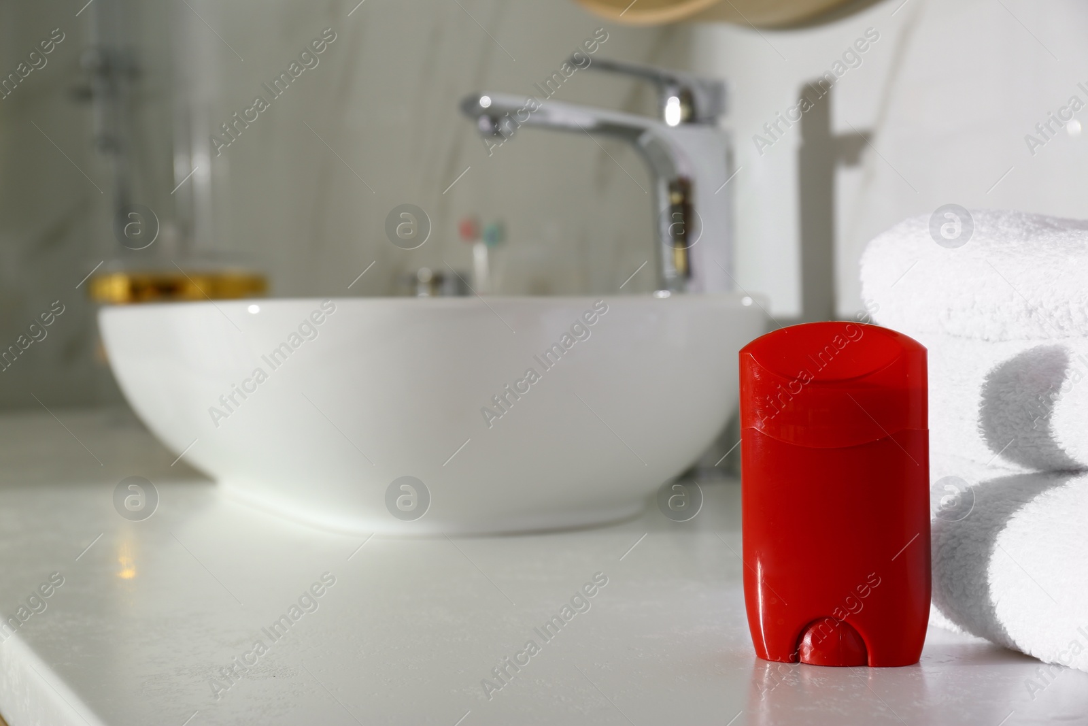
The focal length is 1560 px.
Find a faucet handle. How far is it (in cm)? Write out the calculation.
Location: (674, 90)
Endpoints: (571, 56), (725, 110)
Apparent span = √((725 - 571)² + (110 - 56)²) = 163 px
True span ≈ 10.0 cm
Distance from the camera = focal length × true span / apparent span = 1560 × 10.0 / 163 = 95.7 cm
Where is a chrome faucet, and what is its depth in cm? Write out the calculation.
Location: (666, 156)
Endpoints: (470, 94), (732, 245)
Apparent span = √((732 - 470)² + (245 - 94)²) = 302 px
True span ≈ 18.4 cm
Distance from the camera = focal length × true span / apparent span = 1560 × 18.4 / 302 = 95.0 cm
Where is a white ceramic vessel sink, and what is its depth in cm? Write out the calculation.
Location: (438, 404)
Endpoints: (122, 388), (732, 404)
Apparent span = √((732 - 122)² + (404 - 388)²) = 610 px
True span ≈ 31.7 cm
Distance from the camera = focal length × true span / apparent span = 1560 × 31.7 / 610 = 81.1 cm
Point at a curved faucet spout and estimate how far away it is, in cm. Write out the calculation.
Location: (634, 133)
Endpoints: (472, 94), (703, 224)
Apparent span = √((703 - 472)² + (224 - 94)²) = 265 px
True span ≈ 16.1 cm
Distance from the camera = focal length × true span / apparent span = 1560 × 16.1 / 265 = 94.8 cm
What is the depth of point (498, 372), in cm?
78.7
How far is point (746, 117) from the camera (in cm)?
100.4
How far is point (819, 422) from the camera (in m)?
0.620
